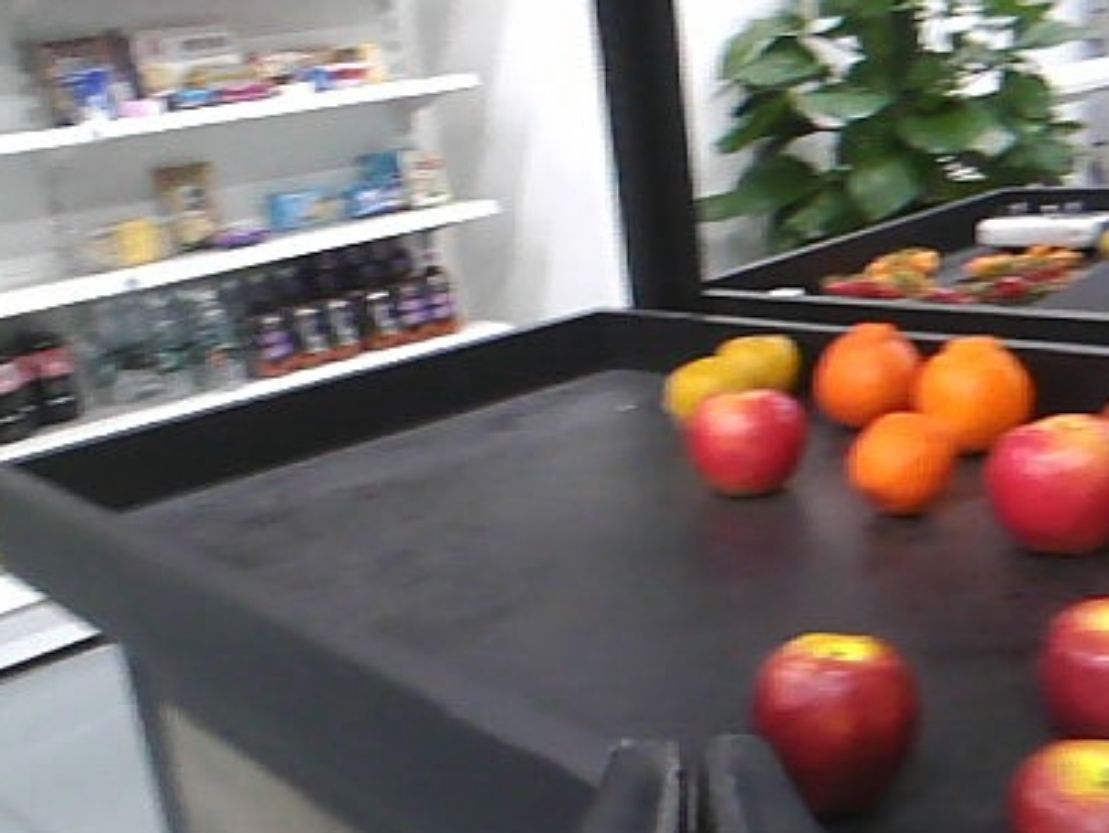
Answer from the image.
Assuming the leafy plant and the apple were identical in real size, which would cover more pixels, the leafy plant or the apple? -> The apple
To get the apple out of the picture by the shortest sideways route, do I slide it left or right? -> Right
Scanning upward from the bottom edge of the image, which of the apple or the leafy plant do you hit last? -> The leafy plant
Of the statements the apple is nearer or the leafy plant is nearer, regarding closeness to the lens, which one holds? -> The apple is nearer
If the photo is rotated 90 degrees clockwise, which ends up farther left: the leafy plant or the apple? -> The apple
